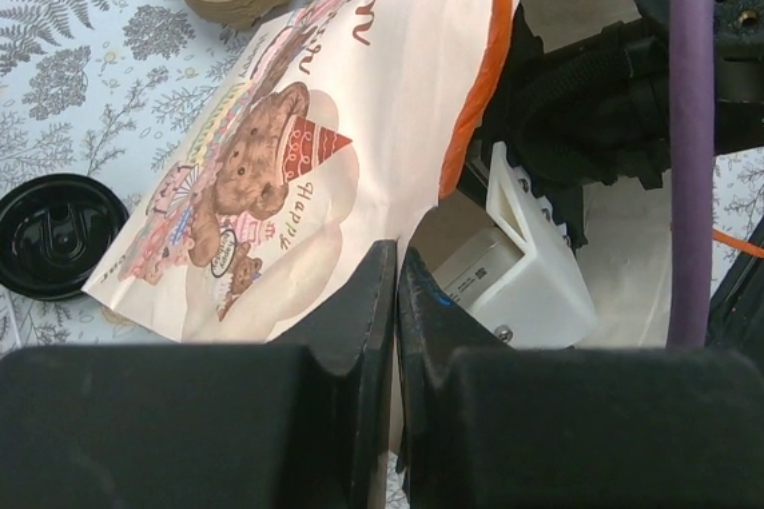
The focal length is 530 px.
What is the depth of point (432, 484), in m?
0.056
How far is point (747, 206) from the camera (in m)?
0.418
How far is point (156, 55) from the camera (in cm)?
44.9
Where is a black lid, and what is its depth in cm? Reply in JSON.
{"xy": [51, 229], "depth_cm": 37.5}
